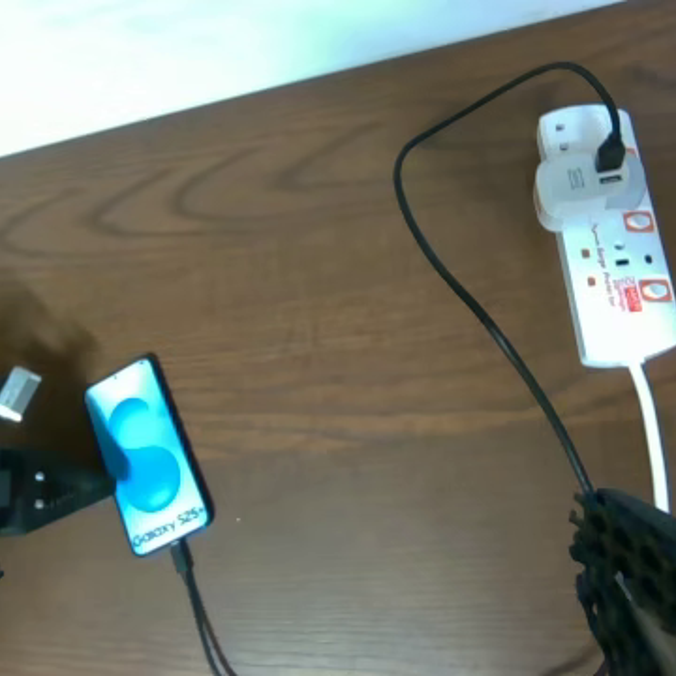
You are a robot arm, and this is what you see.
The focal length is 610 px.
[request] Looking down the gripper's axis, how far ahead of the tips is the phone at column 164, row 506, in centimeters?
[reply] About 32.7 cm.
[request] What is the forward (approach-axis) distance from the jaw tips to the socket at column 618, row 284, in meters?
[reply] About 0.338 m.
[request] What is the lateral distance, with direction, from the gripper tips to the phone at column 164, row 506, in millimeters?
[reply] Left: 82 mm.
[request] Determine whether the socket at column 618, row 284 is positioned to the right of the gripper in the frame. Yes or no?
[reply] Yes.
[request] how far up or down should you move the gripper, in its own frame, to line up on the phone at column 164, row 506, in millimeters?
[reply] Down: 267 mm.
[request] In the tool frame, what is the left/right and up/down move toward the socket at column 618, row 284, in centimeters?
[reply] Right: 25.3 cm, down: 7.5 cm.
